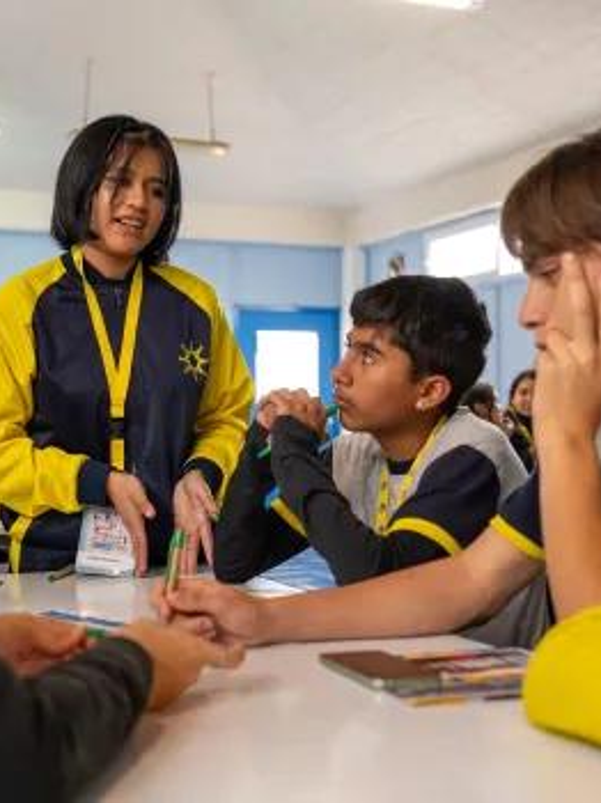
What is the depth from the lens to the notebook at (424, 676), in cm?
106.0
